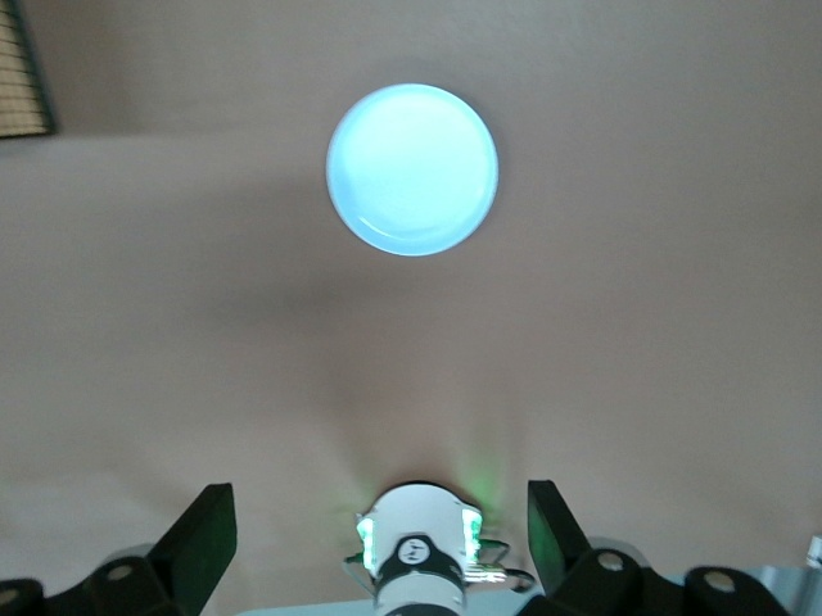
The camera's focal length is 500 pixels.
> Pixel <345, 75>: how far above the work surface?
Its height is 0.0 cm.
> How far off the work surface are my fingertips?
The tips are 44.8 cm up.
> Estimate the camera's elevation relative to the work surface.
It's 57.4 cm up.
